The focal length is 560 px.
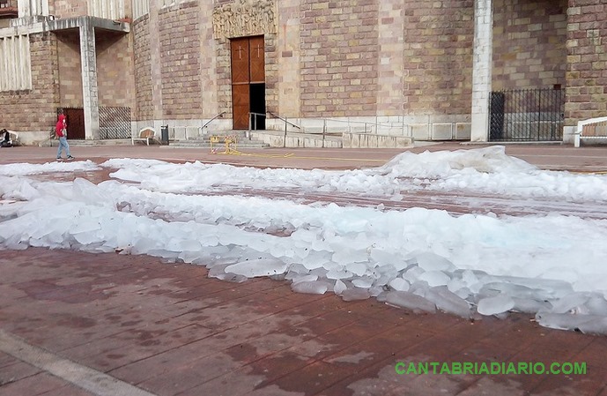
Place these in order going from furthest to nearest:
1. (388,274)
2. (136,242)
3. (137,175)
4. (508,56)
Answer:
(508,56), (137,175), (136,242), (388,274)

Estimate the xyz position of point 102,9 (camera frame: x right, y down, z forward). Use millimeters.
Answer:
(-12003, -11266, 33406)

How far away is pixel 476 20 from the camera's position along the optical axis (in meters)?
21.2

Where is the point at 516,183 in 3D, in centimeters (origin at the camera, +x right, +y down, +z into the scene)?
(313, -21, 821)

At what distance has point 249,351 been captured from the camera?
267cm

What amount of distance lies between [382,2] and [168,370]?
2333 cm

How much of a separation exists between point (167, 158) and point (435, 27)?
13270 millimetres

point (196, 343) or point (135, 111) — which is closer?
point (196, 343)

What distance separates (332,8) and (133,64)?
14129 mm

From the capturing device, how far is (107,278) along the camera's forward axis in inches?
159

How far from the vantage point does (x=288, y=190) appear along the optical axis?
28.3 ft

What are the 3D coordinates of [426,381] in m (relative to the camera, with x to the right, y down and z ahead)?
(0.51, 0.76, 2.32)

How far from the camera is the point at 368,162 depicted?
13328mm

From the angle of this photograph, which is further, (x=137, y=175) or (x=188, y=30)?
(x=188, y=30)

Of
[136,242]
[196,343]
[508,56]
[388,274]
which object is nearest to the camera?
[196,343]

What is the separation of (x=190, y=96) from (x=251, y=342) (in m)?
26.8

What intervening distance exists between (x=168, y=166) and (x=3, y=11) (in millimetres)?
37054

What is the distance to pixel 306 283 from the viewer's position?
12.3 ft

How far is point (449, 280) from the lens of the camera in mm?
3521

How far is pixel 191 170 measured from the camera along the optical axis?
36.0ft

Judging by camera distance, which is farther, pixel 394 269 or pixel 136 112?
pixel 136 112

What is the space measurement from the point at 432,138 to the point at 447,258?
20.4 metres

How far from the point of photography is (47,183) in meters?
9.24
